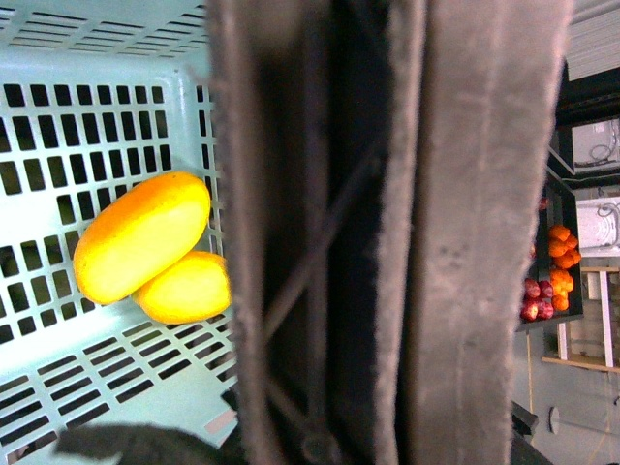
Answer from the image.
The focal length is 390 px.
Any idea how far the surface at (136, 76) is from the surface at (206, 194) (cm)? No need to be exact. Don't use digits. ten centimetres
Give the depth of the surface at (206, 194) relative to the camera. (in cm) No need to be exact. Don't use digits. twenty-nine centimetres
Along the viewing direction, how far away is the surface at (125, 379) (cm)? No need to be exact. Don't use digits. twenty-six centimetres
Find the distance between the surface at (129, 184) and the surface at (139, 251). (in cm) No need to be exact. Don't use digits. six centimetres
